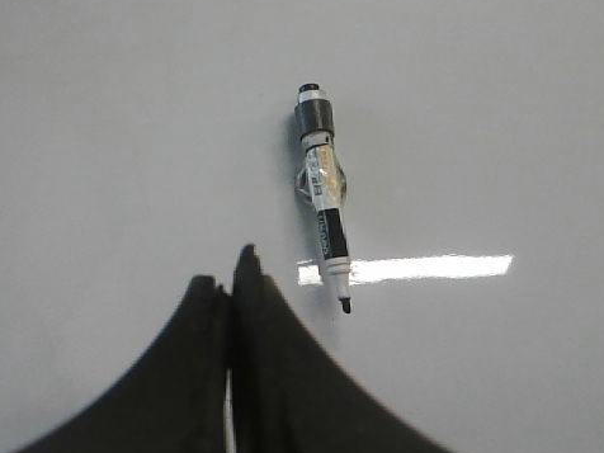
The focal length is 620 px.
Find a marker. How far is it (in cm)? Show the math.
Pixel: (322, 180)
Edge pixels: (316, 83), (326, 273)
Size in pixels = √((326 − 316)² + (273 − 83)²) = 190 px
Actual size ≈ 11.4 cm
Distance from the camera = focal length × actual size / size in pixels = 620 × 11.4 / 190 = 37.2 cm
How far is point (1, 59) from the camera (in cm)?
41.3
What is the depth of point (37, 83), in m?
0.408
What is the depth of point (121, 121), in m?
0.400
